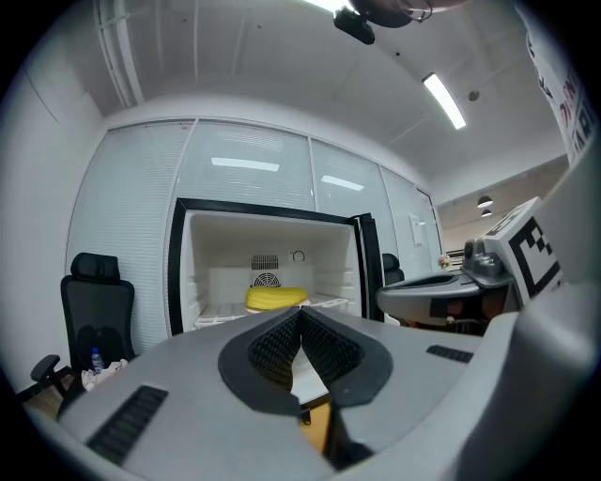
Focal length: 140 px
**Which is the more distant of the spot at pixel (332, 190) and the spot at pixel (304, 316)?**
Probably the spot at pixel (332, 190).

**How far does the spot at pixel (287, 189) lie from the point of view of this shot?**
Roughly 1.06 m from the viewpoint.

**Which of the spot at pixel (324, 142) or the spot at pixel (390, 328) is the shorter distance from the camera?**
Should be the spot at pixel (390, 328).

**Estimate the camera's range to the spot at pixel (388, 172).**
Estimated at 1.76 m.

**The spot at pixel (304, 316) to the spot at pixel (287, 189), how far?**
Roughly 1.06 m.

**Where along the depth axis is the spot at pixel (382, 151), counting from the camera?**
That's 1.86 m.

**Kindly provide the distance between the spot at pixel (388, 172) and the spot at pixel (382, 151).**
About 0.43 m, straight-line.

